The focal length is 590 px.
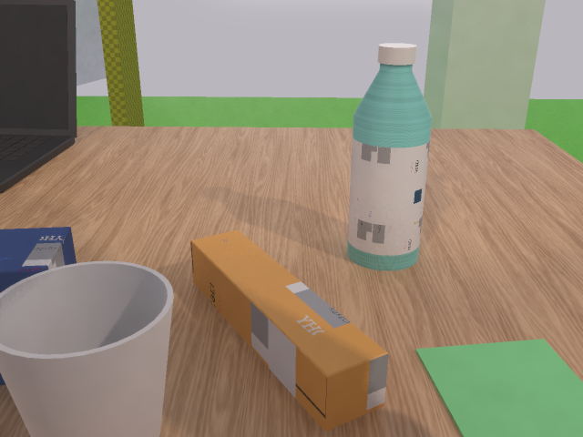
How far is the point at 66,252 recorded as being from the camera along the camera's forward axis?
1.263ft

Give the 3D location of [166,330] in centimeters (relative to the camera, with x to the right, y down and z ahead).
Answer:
(-6.2, 5.6, 29.3)

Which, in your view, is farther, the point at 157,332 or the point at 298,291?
the point at 298,291

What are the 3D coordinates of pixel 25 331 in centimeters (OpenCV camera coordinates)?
(-14.2, 6.1, 31.6)

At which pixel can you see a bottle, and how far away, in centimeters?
(389,165), 47.3 centimeters

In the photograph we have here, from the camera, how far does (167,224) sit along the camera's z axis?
0.60 m

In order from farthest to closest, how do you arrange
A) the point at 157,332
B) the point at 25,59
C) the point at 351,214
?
the point at 25,59, the point at 351,214, the point at 157,332

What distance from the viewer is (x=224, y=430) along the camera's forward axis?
0.34 meters

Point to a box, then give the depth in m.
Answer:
(291,330), 0.358 m

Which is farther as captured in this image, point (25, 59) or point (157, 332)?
point (25, 59)

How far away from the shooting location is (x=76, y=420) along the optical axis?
0.28 metres

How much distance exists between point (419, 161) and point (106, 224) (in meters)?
0.32

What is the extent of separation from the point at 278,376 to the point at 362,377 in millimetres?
65

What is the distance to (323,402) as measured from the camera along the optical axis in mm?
327

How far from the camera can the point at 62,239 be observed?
379 mm

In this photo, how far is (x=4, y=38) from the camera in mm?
854

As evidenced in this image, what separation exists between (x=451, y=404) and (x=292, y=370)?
0.318 feet

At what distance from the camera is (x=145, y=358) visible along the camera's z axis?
0.920ft

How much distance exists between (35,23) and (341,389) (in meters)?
0.76
